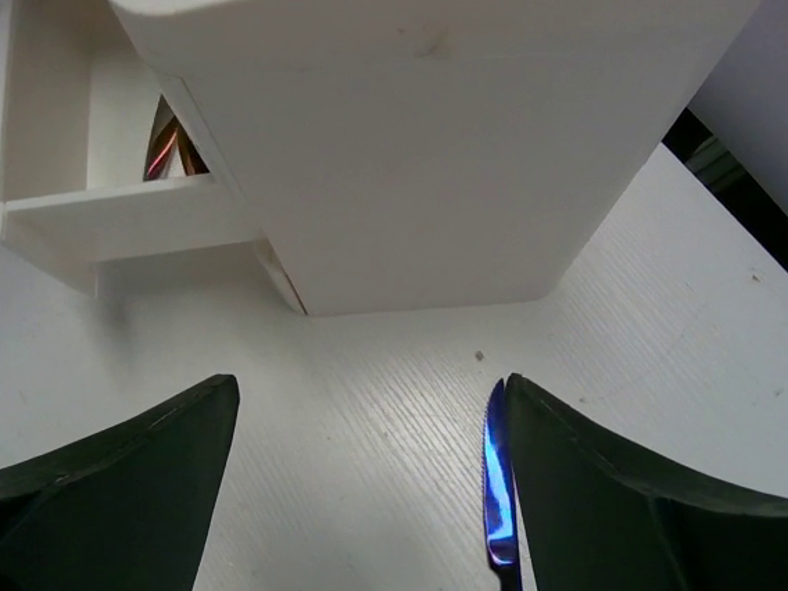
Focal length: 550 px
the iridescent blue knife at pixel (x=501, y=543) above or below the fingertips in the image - Below.
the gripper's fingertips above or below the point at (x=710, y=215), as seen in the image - Below.
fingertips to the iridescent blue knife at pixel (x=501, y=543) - 0.226 meters.
